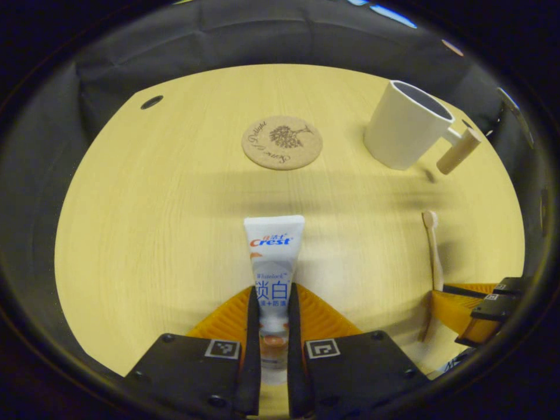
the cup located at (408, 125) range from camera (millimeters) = 135
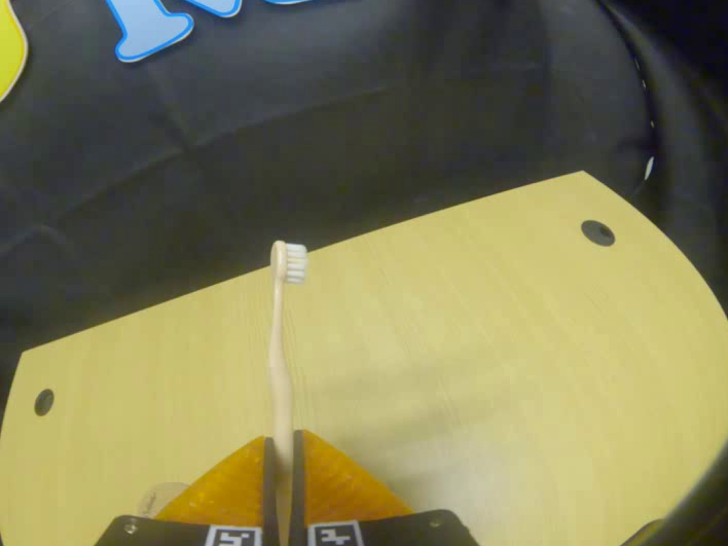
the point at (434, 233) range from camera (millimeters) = 443
